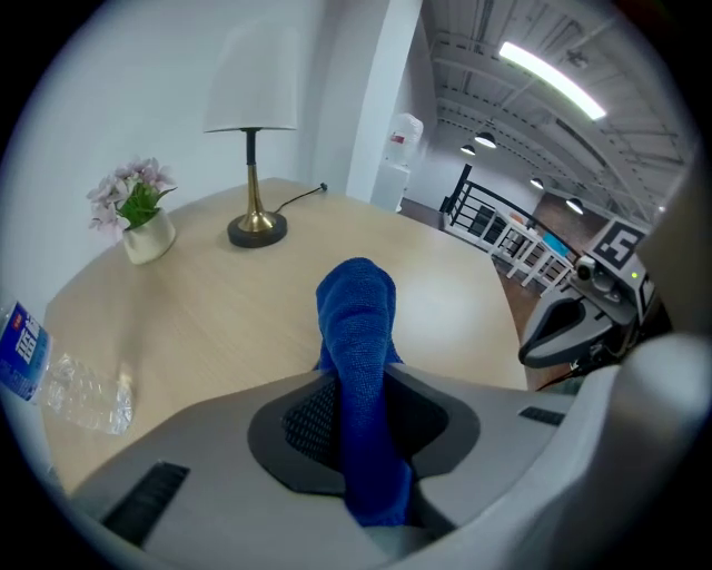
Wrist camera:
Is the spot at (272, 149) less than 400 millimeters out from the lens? no
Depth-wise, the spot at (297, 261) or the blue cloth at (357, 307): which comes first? The blue cloth at (357, 307) is in front.
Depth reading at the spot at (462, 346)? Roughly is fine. That's 231 millimeters.
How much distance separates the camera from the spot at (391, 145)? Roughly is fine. Close to 1196 millimeters.
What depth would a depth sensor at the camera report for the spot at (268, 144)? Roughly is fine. Estimated at 565 millimeters.
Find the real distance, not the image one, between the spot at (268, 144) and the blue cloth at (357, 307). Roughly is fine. Roughly 872 millimeters.
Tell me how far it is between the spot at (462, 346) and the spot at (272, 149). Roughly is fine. Approximately 968 millimeters.
